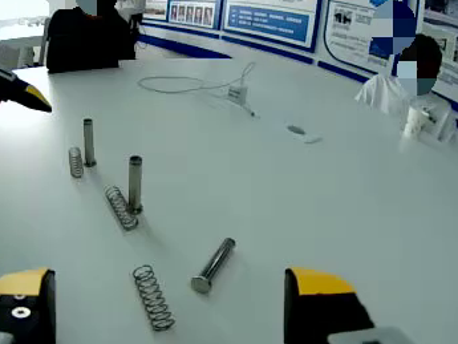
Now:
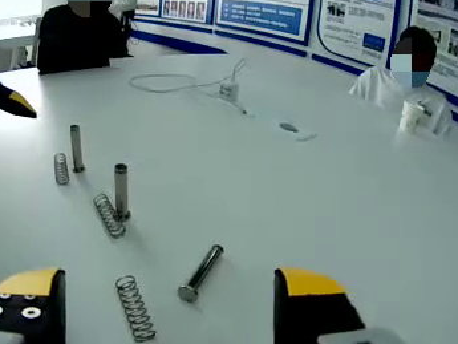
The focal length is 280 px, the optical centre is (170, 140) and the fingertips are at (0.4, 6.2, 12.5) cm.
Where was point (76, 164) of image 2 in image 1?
[87, 158]
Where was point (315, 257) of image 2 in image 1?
[322, 255]
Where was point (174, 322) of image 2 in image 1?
[189, 313]
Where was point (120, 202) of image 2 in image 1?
[132, 195]
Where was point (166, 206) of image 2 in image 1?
[177, 201]
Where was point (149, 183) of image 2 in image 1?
[158, 182]
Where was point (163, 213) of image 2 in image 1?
[175, 207]
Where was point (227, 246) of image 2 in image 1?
[237, 240]
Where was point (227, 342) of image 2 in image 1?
[240, 334]
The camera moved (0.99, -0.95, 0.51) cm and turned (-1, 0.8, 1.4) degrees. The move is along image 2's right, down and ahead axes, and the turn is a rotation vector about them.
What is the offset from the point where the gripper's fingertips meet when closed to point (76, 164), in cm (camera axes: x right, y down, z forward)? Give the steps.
Match in image 1: (87, 158)
Lens distortion: small
With the camera's turn undone = (87, 158) rotated by (1, -0.8, -1.4) degrees = (83, 155)
Parallax in y = 155 - 164 = -9 px, too small to triangulate
Estimated depth ~ 32.3 cm
Right of the camera ~ -11.3 cm
Down from the camera ~ 2.8 cm
From the fingertips = (right, down, depth) - fingertips = (-11.3, 2.8, 32.3) - (0.4, 6.2, 12.5) = (-11.7, -3.4, 19.8) cm
Would the fingertips close on that exact spot? no
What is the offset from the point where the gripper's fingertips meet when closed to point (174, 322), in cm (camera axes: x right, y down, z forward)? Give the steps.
Match in image 1: (189, 313)
Lens distortion: too large to triangulate
Estimated depth ~ 16.8 cm
Right of the camera ~ 0.3 cm
Down from the camera ~ 12.8 cm
From the fingertips = (right, down, depth) - fingertips = (0.3, 12.8, 16.8) - (0.4, 6.2, 12.5) = (-0.1, 6.6, 4.3) cm
Would the fingertips close on that exact spot? no
